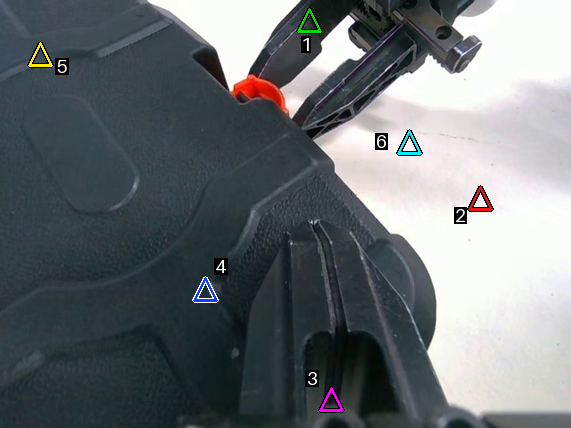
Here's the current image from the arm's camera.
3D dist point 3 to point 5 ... 14.8 centimetres
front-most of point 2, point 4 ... point 4
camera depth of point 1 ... 16.5 centimetres
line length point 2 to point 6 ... 4.6 centimetres
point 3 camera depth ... 6.3 centimetres
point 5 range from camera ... 12.5 centimetres
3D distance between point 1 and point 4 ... 13.8 centimetres
